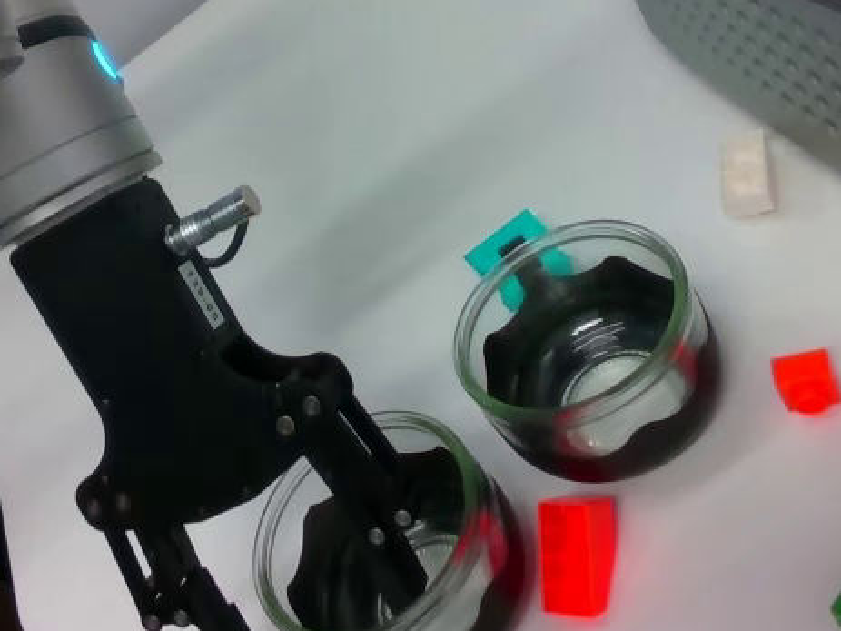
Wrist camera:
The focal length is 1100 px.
### With the gripper opened to 0.01 m, will the larger red block at column 576, row 528 fit between the fingers?
no

### Find the depth of the larger red block at column 576, row 528.
about 0.322 m

